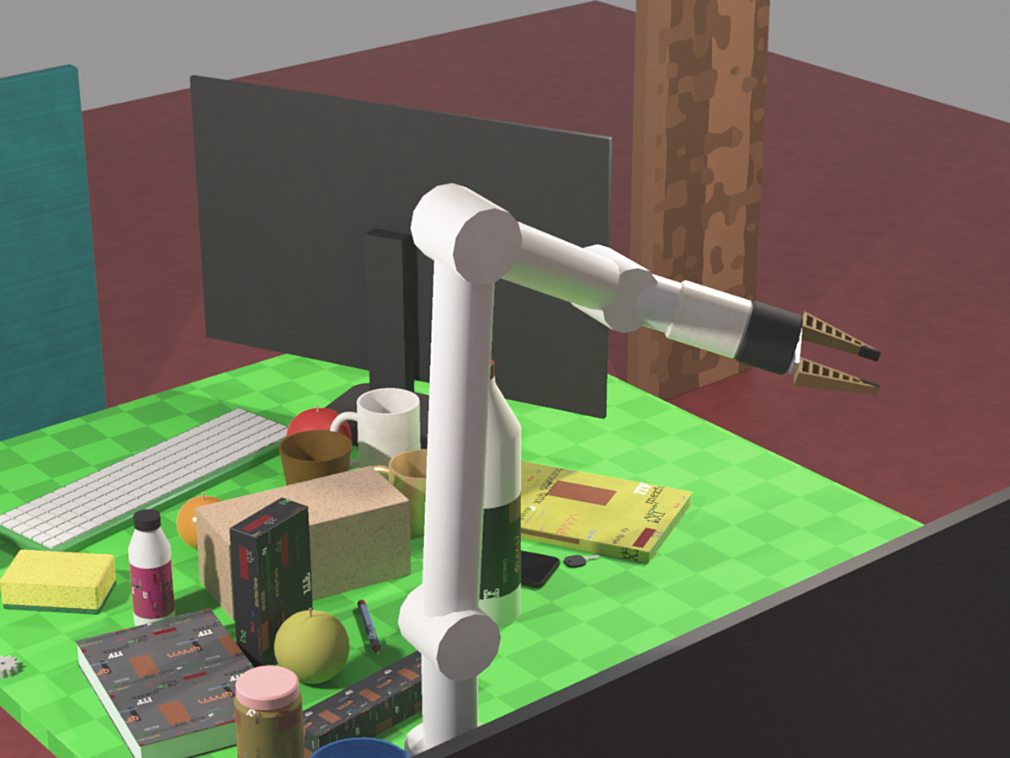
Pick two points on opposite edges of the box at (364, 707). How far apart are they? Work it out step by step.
True size ≈ 5.8 cm
Endpoints: (352, 684), (378, 733)
Apparent size = √((378 - 352)² + (733 - 684)²) = 55 px
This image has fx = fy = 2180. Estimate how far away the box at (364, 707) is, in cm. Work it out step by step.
Depth = focal length × true size / apparent size = 2180 × 5.8 / 55 = 229.9 cm
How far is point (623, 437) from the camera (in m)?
2.916
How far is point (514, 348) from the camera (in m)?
2.819
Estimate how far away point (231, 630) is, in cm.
246.4
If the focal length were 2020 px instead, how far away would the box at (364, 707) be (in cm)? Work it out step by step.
Depth = focal length × true size / apparent size = 2020 × 5.8 / 55 = 213.0 cm
